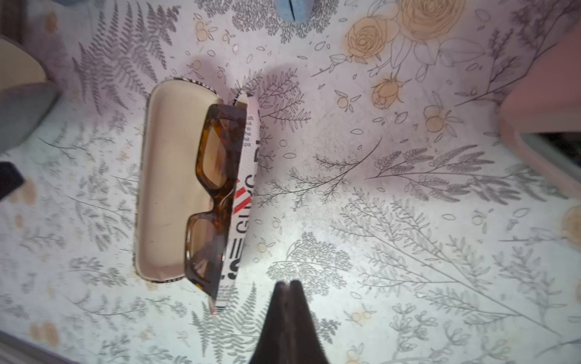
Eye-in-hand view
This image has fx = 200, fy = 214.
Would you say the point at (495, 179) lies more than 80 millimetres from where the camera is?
yes
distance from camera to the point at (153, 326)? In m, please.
~0.217 metres
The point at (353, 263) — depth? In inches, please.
~6.9 inches
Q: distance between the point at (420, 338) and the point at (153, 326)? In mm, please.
~260 millimetres
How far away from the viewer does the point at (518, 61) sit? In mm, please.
~142 millimetres
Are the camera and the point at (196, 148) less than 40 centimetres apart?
yes
